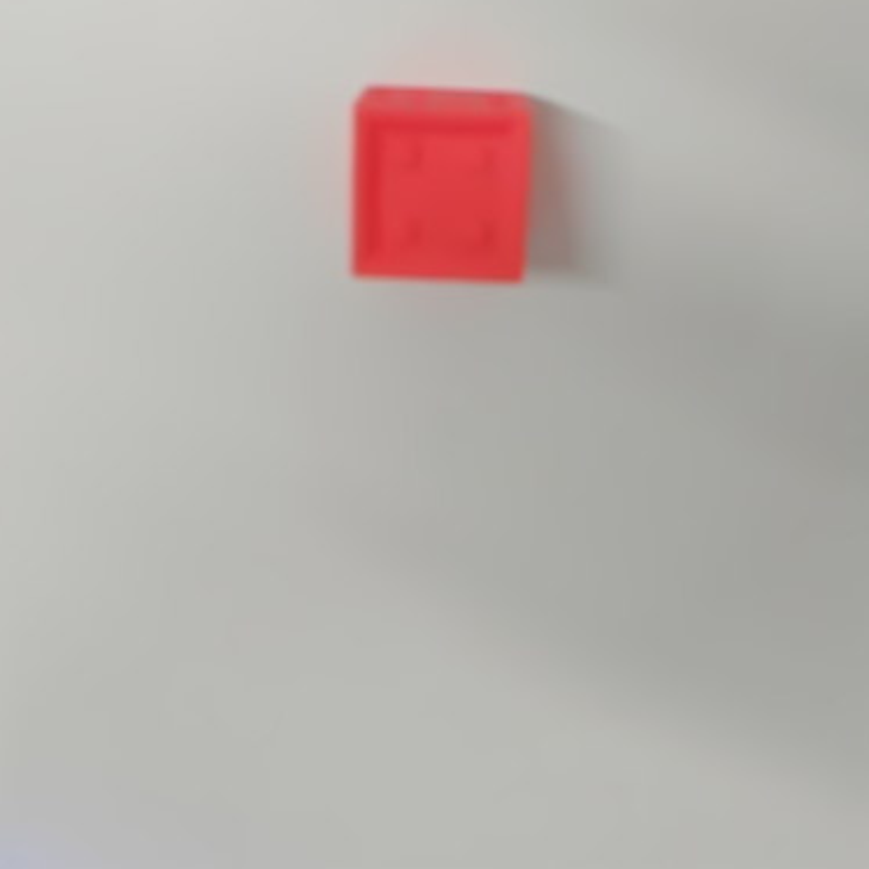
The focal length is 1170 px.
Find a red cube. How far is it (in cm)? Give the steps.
Position in the image: (440, 156)
Edge pixels: (355, 181), (527, 188)
Size in the image = sqrt((527 - 355)**2 + (188 - 181)**2) = 172 px
Physical size ~ 5.2 cm
Distance from the camera = focal length * physical size / size in the image = 1170 * 5.2 / 172 = 35.4 cm
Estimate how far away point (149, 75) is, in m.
0.399
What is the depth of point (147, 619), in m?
0.455
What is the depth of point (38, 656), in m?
0.460
